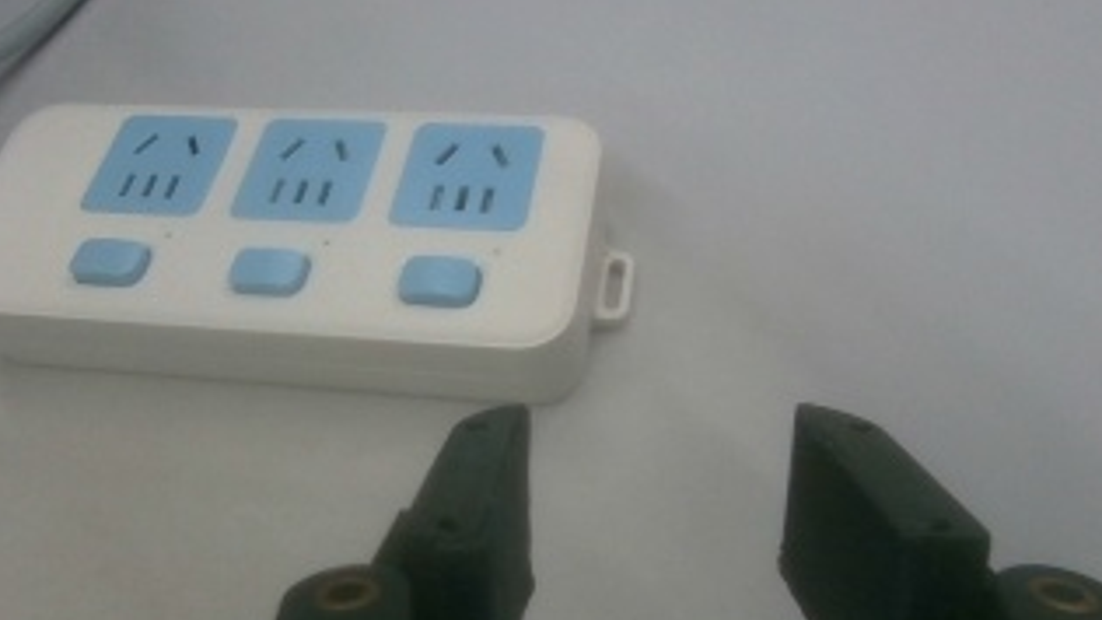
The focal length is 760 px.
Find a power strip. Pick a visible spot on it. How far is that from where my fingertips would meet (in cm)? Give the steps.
Where the fingertips would meet: pixel (653, 471), depth: about 11.2 cm
Power strip: pixel (292, 246), depth: about 18.3 cm
Ahead = object depth - fingertip depth = 18.3 - 11.2 = 7.1 cm
Right of the fingertips: about -8.1 cm
Down from the fingertips: about -4.9 cm
Total distance = sqrt(ahead^2 + right^2 + down^2) = sqrt(7.1^2 + (-8.1)^2 + (-4.9)^2) = 11.8 cm
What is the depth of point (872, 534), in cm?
7.9
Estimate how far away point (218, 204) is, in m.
0.190
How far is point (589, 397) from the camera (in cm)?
19.2
